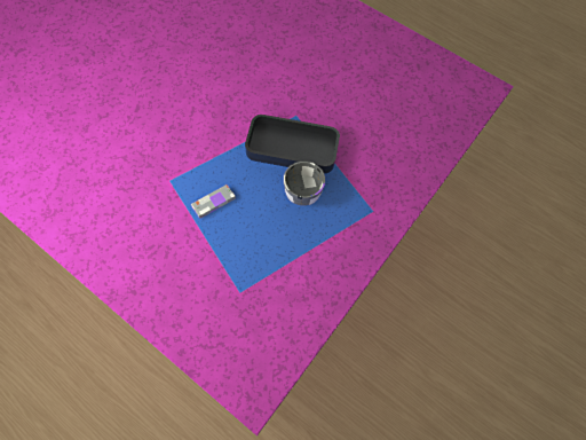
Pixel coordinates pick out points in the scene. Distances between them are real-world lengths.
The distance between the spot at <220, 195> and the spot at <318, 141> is 304mm.
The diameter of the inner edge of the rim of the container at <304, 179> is 95mm.
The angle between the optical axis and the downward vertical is 25 degrees.
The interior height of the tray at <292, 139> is 31mm.
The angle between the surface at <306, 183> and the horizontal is 0 degrees.
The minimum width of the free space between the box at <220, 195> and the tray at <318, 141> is 101mm.
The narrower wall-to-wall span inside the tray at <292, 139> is 110mm.
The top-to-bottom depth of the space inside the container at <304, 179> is 50mm.
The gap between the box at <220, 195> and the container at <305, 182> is 125mm.
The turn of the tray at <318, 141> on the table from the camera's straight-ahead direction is 84 degrees.
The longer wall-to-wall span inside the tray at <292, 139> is 222mm.
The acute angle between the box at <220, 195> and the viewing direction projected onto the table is 51 degrees.
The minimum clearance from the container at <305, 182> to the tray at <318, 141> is 9mm.
